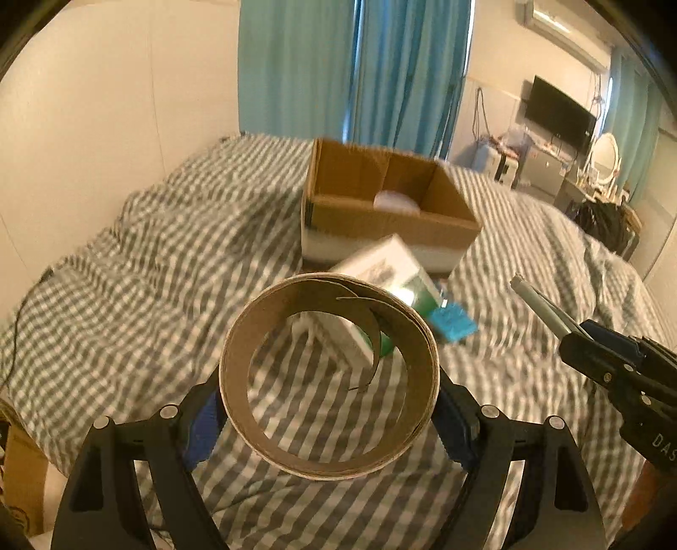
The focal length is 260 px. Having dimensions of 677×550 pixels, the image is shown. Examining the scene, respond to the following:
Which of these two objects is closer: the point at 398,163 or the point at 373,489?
the point at 373,489

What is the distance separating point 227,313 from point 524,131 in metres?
2.35

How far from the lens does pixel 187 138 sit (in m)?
0.48

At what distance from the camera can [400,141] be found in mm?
1907

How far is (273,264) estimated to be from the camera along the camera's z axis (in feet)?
1.03

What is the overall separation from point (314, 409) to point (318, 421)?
0.47 inches

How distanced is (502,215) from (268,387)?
1.818ft

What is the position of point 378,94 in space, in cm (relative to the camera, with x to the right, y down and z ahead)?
(39.2, -153.0, 161.9)

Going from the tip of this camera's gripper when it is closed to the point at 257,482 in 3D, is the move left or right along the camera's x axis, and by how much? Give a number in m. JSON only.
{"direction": "left", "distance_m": 0.058}

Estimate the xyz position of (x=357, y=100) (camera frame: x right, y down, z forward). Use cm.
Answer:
(23.6, -151.2, 169.2)

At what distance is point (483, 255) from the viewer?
379 mm

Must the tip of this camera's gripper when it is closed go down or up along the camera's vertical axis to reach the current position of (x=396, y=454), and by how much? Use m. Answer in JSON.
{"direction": "down", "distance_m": 0.021}

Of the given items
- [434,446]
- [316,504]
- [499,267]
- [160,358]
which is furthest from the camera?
[499,267]

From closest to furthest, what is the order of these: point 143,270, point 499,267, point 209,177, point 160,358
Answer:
point 160,358 → point 143,270 → point 499,267 → point 209,177

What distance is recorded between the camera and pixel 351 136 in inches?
77.22

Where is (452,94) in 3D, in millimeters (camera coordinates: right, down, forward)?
(979, -1538, 1465)

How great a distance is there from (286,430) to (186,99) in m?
0.66

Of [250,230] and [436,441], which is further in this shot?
[250,230]

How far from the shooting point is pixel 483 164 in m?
1.48

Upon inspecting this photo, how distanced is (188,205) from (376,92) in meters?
1.96

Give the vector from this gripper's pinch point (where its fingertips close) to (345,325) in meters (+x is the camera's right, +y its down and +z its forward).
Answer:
(0.013, -0.008, 0.058)

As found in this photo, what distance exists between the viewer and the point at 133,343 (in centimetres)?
23.7

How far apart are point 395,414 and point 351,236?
0.607ft

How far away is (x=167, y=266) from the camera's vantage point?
11.97 inches

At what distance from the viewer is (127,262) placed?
31.8 cm

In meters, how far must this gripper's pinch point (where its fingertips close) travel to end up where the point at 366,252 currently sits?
0.10

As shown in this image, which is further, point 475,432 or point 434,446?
point 434,446
